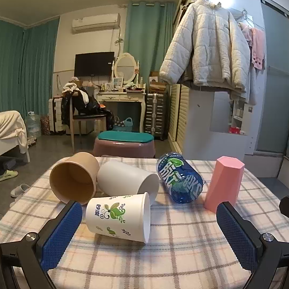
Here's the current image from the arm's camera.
Prompt: From this photo, how wide is the blue cup at (x=179, y=179)? Measure in millimeters. Return JSON.
Response: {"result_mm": 63}

Prompt: How far does the plaid table at (x=155, y=255) lie from the point of view of this shot? Measure in millimeters. Return JSON.
Response: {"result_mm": 190}

Prompt: camera to the white wardrobe at (x=219, y=122) distance pls
Measure in millimeters. Return JSON.
Response: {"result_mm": 1427}

